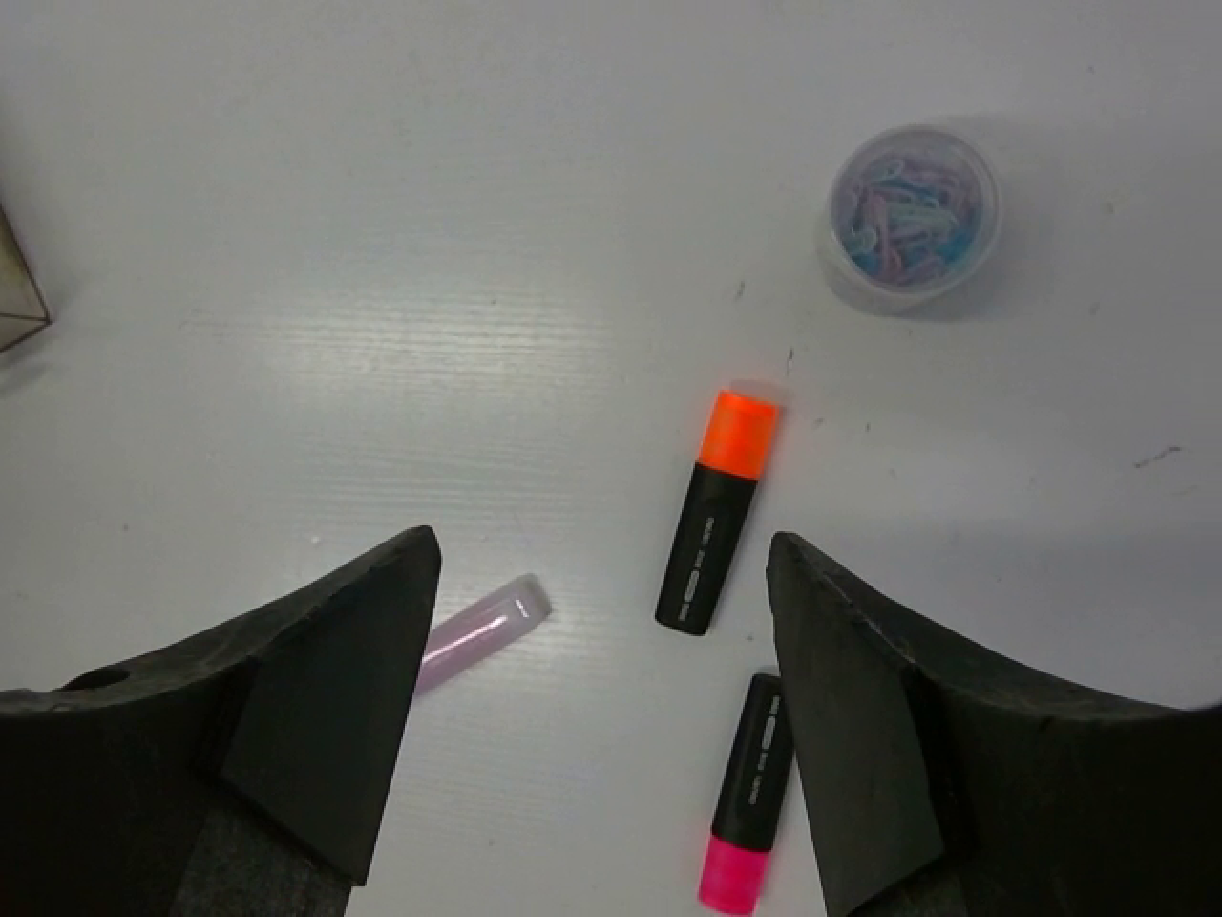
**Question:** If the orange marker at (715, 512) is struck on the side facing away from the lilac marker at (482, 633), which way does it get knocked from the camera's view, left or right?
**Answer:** left

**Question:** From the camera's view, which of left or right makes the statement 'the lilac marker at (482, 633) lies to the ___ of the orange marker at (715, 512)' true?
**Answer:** left

